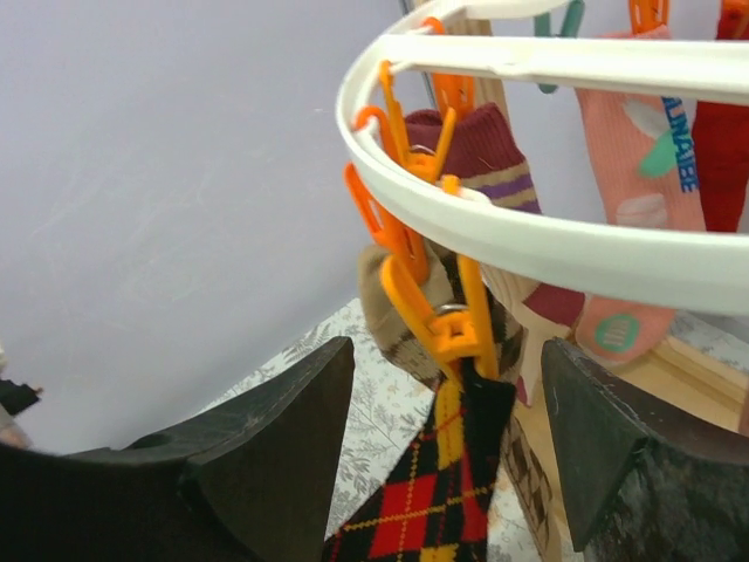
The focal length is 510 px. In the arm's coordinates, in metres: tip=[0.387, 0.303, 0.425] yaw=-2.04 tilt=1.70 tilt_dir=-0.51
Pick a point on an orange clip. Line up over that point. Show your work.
Orange clip: pixel (453, 333)
Going straight down, the gripper lands at: (459, 378)
Offset right in the image ≈ 0.000 m
Offset up in the image ≈ 0.010 m
Image right, in the arm's axes = (cos(yaw), sin(yaw)) = (cos(-2.04), sin(-2.04)) = (-0.452, -0.892)
Image up, in the arm's axes = (-sin(yaw), cos(yaw)) = (0.892, -0.452)
Move = offset right * image right + offset up * image up = 0.000 * (-0.452, -0.892) + 0.010 * (0.892, -0.452) = (0.009, -0.005) m
New position = tip + move = (0.387, 0.303) + (0.009, -0.005) = (0.396, 0.298) m
Length of the move = sqrt(0.009^2 + (-0.005)^2) = 0.010 m
Already lined up (within 0.02 m)? 0.010 < 0.02, so yes
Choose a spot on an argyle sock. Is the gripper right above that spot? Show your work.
Argyle sock: pixel (387, 526)
Going straight down, the gripper lands at: (459, 378)
Offset right in the image ≈ -0.062 m
Offset up in the image ≈ 0.000 m
Image right, in the arm's axes = (cos(yaw), sin(yaw)) = (cos(-2.04), sin(-2.04)) = (-0.452, -0.892)
Image up, in the arm's axes = (-sin(yaw), cos(yaw)) = (0.892, -0.452)
Move = offset right * image right + offset up * image up = -0.062 * (-0.452, -0.892) + 0.000 * (0.892, -0.452) = (0.028, 0.055) m
New position = tip + move = (0.387, 0.303) + (0.028, 0.055) = (0.415, 0.358) m
Length of the move = sqrt(0.028^2 + 0.055^2) = 0.062 m
Lined up (within 0.02 m)? 0.062 >= 0.02, so no
